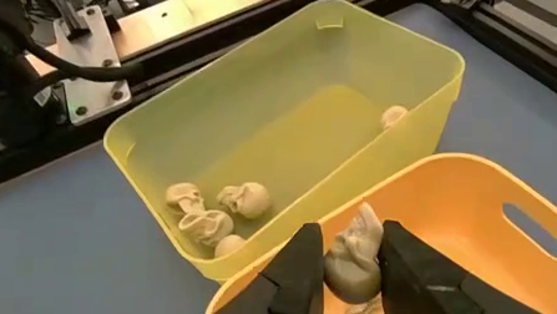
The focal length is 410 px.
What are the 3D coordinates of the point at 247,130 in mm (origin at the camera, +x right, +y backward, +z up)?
(-23, -306, 20)

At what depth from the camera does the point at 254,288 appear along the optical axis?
2.70 inches

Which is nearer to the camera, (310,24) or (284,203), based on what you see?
(284,203)

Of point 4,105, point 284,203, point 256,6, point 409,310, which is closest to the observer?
point 409,310

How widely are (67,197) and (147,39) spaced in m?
0.196

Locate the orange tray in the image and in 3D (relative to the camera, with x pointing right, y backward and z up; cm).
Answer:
(537, 284), at (12.2, -17.8, -6.0)

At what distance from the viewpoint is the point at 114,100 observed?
341 mm

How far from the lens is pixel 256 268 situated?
173mm

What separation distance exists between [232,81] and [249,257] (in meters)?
0.143

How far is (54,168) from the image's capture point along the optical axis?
1.109 feet

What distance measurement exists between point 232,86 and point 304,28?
70 millimetres

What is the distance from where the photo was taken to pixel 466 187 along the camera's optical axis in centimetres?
19.8

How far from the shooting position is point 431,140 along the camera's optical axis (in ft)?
0.798

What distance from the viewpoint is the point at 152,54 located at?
379 millimetres

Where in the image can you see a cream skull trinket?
[352, 267]

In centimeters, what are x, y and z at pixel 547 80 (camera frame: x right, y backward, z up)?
(19.7, -28.3, 5.6)

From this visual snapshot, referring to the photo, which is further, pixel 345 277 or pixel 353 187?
pixel 353 187

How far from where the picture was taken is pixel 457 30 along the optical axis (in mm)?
346

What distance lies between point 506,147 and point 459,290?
22.9 centimetres
